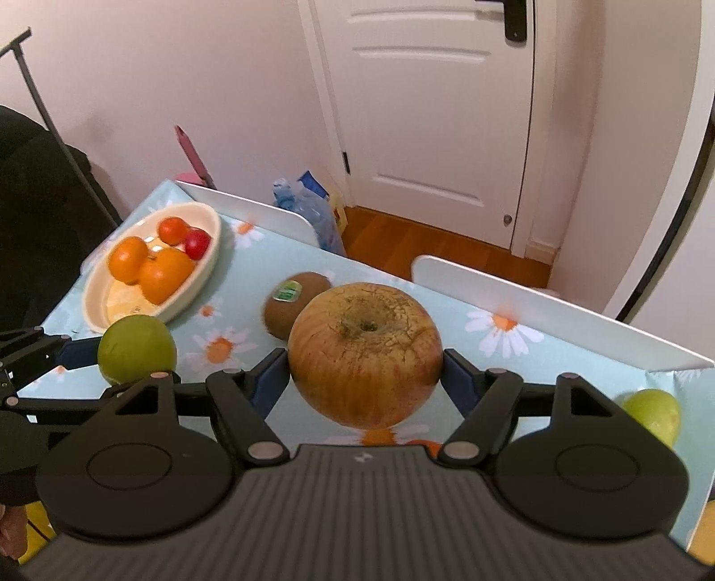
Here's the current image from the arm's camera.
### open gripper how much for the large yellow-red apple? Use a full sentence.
Side to side, the width of the large yellow-red apple is about 6.1 cm.

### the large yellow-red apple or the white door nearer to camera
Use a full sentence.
Of the two, the large yellow-red apple and the white door, the one nearest the camera is the large yellow-red apple.

